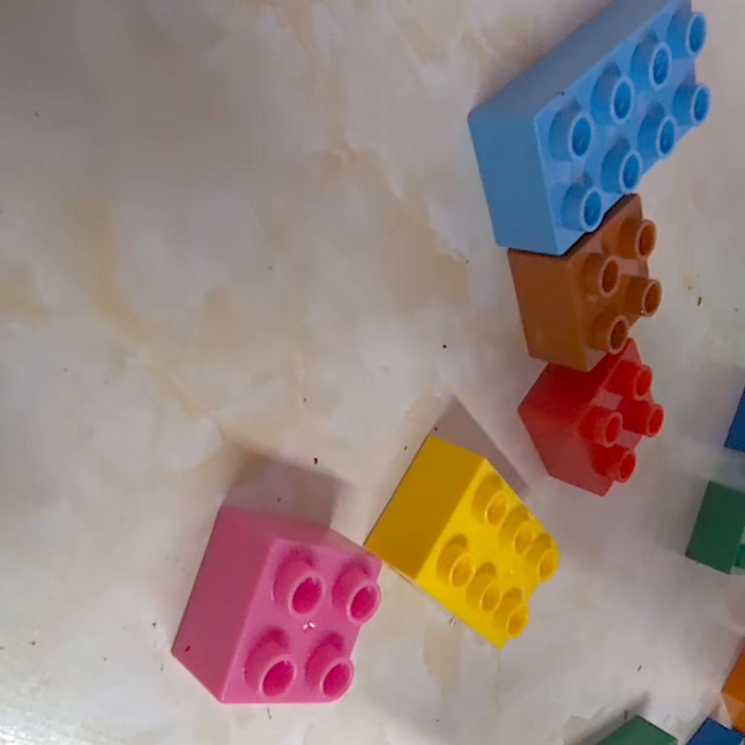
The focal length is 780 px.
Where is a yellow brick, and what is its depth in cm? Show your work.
Position in the image: (454, 535)
Endpoints: (431, 594), (509, 489)
Apparent size = √((509 − 431)² + (594 − 489)²) = 131 px
True size ≈ 3.0 cm
Depth = focal length × true size ÷ apparent size = 780 × 3.0 ÷ 131 = 17.9 cm
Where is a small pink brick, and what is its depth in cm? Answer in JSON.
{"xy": [284, 597], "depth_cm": 14.1}
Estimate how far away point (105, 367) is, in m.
0.130
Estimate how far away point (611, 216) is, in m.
0.185
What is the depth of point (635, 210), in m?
0.191
